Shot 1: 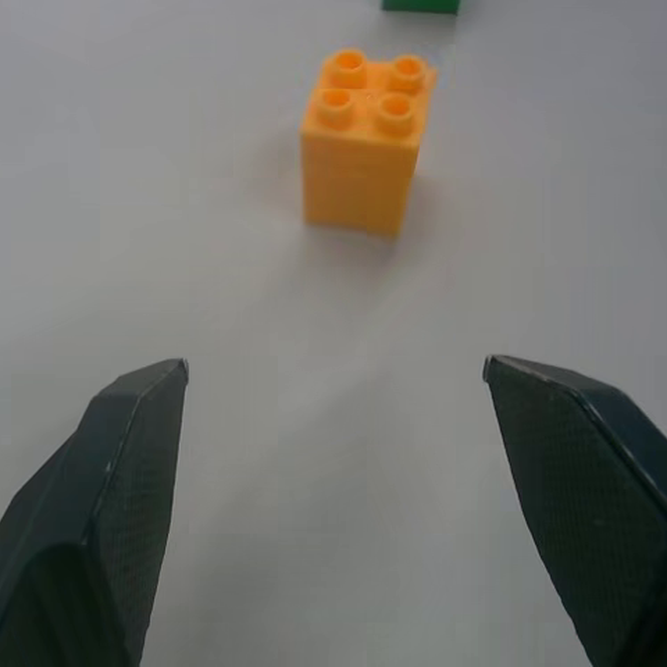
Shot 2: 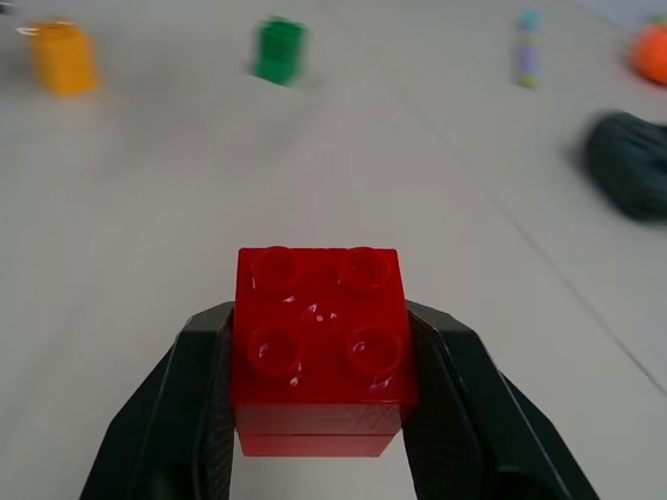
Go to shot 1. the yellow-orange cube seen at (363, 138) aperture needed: 31 mm
